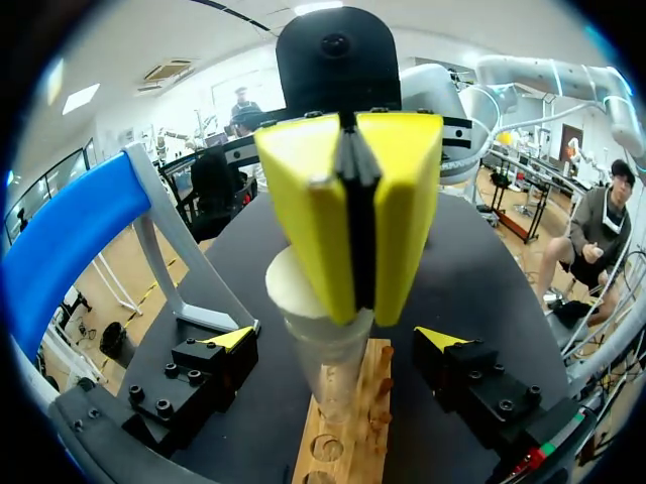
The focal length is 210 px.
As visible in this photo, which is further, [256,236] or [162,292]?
[162,292]

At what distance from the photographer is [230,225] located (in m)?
0.525

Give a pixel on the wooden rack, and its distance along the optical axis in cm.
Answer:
[352, 429], 15.7 cm

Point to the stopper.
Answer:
(293, 292)

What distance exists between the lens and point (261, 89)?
3.954 m

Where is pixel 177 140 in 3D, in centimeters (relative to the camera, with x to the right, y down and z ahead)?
(-207.7, -149.1, 199.8)

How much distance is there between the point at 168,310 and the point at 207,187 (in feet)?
3.219

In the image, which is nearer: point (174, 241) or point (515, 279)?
point (174, 241)

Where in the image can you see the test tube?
(333, 383)

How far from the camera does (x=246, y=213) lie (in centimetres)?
57.1

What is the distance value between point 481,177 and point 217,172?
13.792ft

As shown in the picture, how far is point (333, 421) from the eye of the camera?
16.2 cm

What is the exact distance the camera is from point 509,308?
0.845 feet

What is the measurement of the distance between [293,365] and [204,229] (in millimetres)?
1160

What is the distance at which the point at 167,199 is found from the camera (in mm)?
158

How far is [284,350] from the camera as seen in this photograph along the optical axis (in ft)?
0.823

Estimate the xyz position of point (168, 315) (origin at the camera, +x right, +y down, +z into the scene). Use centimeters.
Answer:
(-29.6, 11.3, 28.9)

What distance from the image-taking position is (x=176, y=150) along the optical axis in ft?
7.013

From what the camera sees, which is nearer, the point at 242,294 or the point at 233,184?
the point at 242,294

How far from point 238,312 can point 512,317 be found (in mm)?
408
